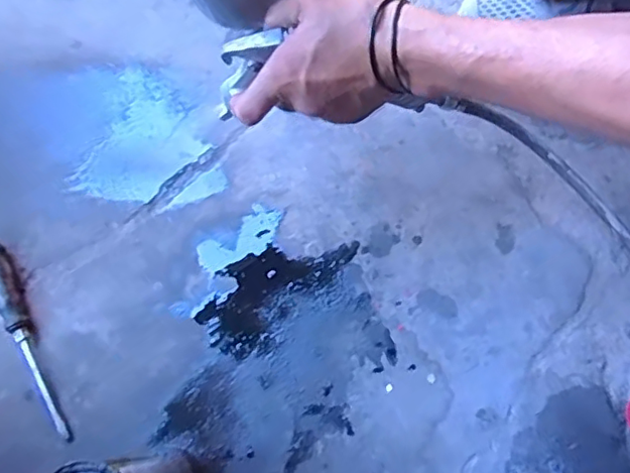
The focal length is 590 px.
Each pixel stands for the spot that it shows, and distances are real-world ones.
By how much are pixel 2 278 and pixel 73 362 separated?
0.107 metres

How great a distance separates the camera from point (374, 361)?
21.55 inches

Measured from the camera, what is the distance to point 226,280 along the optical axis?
60.0 cm

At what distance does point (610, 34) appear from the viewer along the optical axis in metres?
0.303

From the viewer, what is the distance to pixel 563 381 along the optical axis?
50.3 centimetres

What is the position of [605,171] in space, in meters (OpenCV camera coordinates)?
(0.283, -0.063, 0.537)

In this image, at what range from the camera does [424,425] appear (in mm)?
519

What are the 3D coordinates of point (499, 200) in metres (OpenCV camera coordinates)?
(0.184, -0.036, 0.564)

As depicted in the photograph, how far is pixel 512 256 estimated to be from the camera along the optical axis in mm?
540

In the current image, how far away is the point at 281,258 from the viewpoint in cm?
59.4

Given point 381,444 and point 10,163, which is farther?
point 10,163

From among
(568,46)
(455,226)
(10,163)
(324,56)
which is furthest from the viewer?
(10,163)

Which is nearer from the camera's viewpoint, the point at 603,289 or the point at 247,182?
the point at 603,289

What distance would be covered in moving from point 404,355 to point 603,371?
185 mm

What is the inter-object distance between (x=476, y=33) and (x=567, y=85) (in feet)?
0.212

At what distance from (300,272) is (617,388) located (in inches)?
12.52

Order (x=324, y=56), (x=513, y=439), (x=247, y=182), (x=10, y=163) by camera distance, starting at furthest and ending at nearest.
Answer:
1. (x=10, y=163)
2. (x=247, y=182)
3. (x=513, y=439)
4. (x=324, y=56)

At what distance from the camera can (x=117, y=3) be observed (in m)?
0.729

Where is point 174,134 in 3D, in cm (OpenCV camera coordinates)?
(-14.4, -10.8, 66.2)

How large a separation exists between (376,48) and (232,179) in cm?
27.9

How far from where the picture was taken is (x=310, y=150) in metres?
0.620

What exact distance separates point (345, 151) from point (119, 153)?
9.60 inches

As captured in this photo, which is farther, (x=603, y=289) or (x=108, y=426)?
(x=108, y=426)
